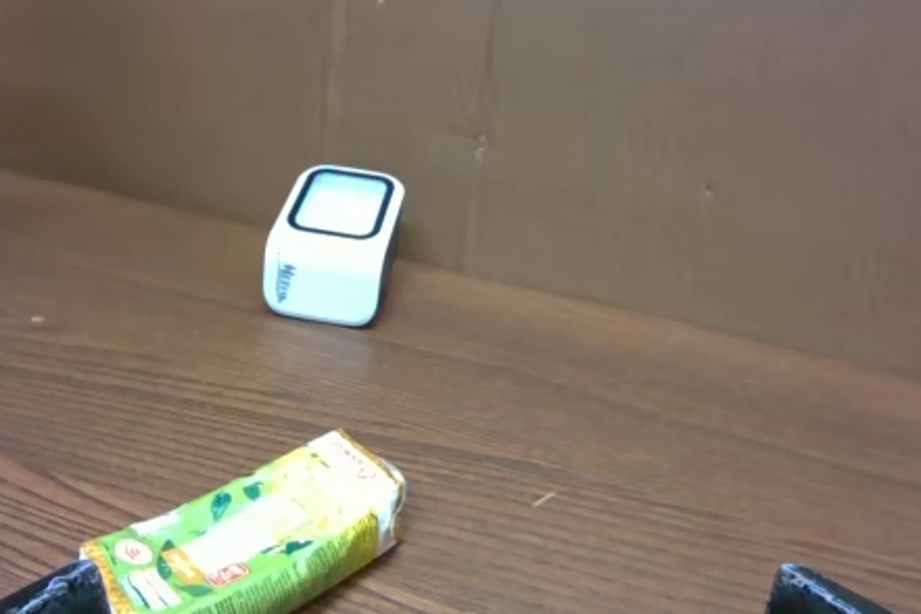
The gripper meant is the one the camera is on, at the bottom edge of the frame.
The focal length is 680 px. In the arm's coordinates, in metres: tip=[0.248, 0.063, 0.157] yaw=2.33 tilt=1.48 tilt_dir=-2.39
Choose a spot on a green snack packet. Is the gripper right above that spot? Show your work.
Green snack packet: at (214, 567)
Spot straight below the gripper: below the picture
Error right in the picture ≈ -0.072 m
Error up in the picture ≈ 0.123 m
Picture right, in the arm's axes = (cos(yaw), sin(yaw)) = (cos(2.33), sin(2.33)) = (-0.688, 0.725)
Picture up, in the arm's axes = (-sin(yaw), cos(yaw)) = (-0.725, -0.688)
Move = error right × picture right + error up × picture up = -0.072 × (-0.688, 0.725) + 0.123 × (-0.725, -0.688) = (-0.040, -0.137) m
Goal = tip + move = (0.248, 0.063) + (-0.040, -0.137) = (0.208, -0.074) m
Length of the move = √((-0.040)² + (-0.137)²) = 0.143 m
Lined up (within 0.02 m)? 0.143 ≥ 0.02, so no
